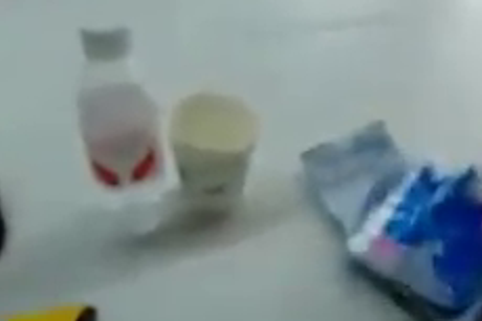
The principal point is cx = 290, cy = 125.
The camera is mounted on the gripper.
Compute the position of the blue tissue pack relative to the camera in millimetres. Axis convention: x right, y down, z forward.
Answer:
(102, 85, 338)
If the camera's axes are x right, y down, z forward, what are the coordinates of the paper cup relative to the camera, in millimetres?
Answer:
(-57, 9, 334)
